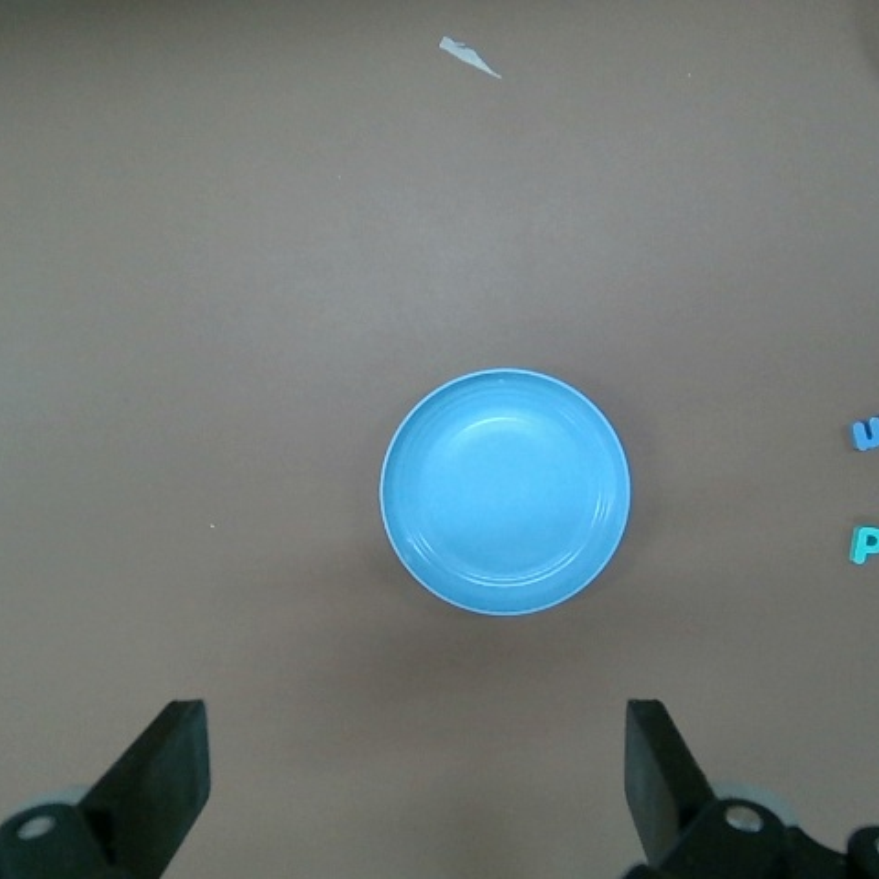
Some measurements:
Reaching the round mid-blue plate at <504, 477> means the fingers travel 2 in right, 0 in up and 16 in forward.
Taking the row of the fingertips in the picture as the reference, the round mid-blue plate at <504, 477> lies above it.
